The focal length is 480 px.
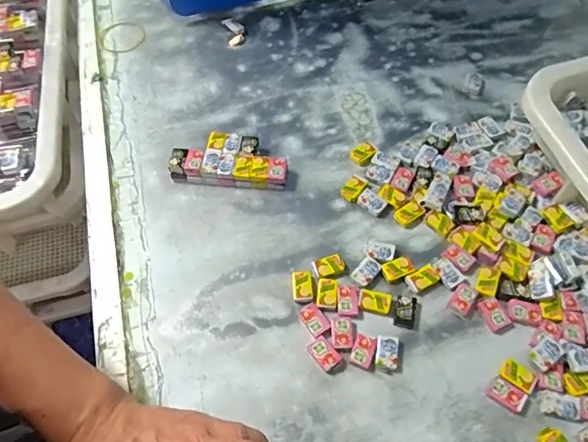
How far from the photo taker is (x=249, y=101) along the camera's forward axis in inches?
21.67

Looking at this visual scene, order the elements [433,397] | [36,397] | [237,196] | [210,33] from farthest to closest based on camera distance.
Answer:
[210,33], [237,196], [433,397], [36,397]

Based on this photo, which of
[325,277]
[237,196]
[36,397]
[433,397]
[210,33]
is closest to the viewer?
[36,397]

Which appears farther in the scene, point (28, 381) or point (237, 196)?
point (237, 196)

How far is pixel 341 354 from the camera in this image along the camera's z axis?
1.279 feet

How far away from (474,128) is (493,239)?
14.1cm

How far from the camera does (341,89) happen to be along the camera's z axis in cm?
55.3

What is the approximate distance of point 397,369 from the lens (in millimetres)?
387

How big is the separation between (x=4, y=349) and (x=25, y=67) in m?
0.386

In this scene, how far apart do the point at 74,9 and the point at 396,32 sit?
445 mm

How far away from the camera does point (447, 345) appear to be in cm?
39.7

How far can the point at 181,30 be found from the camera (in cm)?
62.1

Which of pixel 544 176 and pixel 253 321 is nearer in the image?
pixel 253 321

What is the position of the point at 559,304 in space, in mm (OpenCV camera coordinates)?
(225, 70, 404)

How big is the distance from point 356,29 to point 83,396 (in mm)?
510

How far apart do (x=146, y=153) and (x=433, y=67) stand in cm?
34.6

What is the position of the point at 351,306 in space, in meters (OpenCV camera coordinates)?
(0.049, 0.073, 0.411)

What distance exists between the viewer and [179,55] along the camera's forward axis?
1.961 feet

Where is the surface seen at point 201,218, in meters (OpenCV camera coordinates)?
(-0.090, -0.003, 0.469)

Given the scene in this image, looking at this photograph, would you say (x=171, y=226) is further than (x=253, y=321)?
Yes

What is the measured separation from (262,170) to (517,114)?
28.3cm

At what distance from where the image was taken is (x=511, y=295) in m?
0.409

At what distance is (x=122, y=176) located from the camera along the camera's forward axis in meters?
0.501
